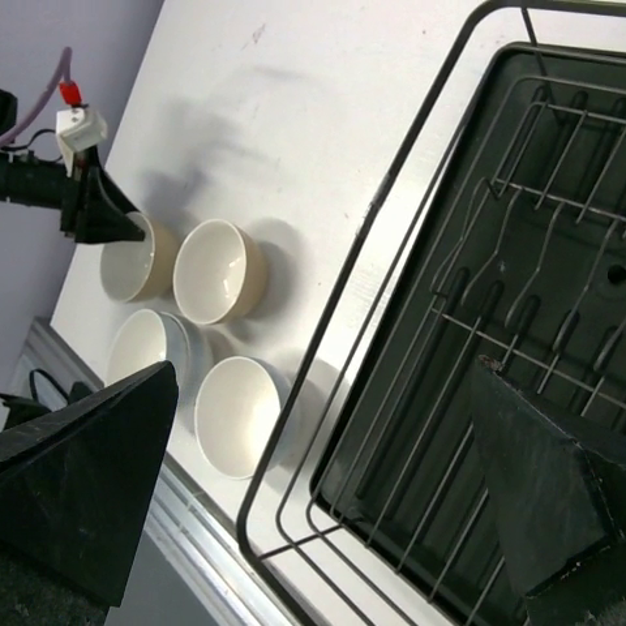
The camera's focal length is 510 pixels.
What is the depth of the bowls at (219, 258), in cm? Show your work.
Physical size ≈ 11.6 cm
Endpoints: (219, 219), (219, 322)
Size in the image = 322 - 219 = 103 px
Distance = focal length * physical size / size in the image = 510 * 11.6 / 103 = 57.4 cm
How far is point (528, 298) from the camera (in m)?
0.37
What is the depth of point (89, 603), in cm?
10.0
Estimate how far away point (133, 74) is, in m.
0.84
